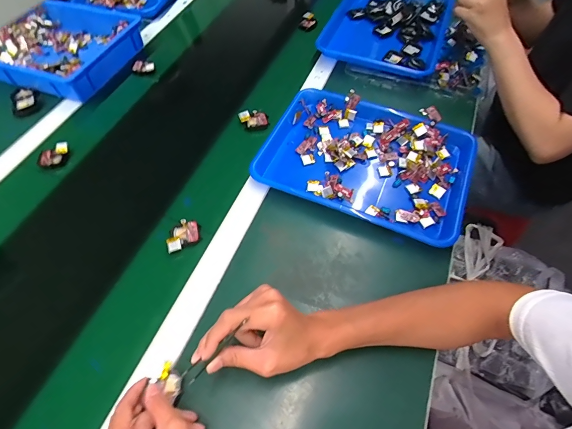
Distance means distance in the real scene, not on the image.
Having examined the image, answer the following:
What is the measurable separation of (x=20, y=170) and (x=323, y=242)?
0.53 meters

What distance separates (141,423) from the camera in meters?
0.37

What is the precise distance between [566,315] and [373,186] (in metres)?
0.30

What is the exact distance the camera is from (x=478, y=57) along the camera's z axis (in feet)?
2.42

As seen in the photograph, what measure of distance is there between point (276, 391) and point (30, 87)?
75.8cm

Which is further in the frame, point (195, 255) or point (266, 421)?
point (195, 255)

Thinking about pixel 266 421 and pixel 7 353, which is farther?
pixel 7 353

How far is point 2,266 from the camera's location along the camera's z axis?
2.448 ft

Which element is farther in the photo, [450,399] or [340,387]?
[450,399]

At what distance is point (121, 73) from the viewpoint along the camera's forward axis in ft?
2.43

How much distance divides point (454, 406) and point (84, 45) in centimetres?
111.2

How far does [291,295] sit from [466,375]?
1.498 feet

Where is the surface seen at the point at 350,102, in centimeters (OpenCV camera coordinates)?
(11.9, -20.7, 63.9)

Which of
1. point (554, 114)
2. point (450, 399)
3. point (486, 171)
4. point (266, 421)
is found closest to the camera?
point (266, 421)

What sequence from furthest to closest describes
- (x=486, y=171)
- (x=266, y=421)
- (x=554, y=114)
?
(x=486, y=171)
(x=554, y=114)
(x=266, y=421)

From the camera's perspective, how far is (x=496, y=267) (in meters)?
0.78

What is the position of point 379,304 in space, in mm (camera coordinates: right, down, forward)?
(113, 109, 420)

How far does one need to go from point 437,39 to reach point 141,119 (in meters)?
0.96

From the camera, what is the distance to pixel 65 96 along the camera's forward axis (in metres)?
0.69

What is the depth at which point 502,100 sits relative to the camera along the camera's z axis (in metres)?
0.62

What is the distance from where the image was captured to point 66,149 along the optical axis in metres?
0.62

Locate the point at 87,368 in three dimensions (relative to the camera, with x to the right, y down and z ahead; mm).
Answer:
(-243, 189, 424)

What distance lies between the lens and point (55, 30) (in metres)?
0.83
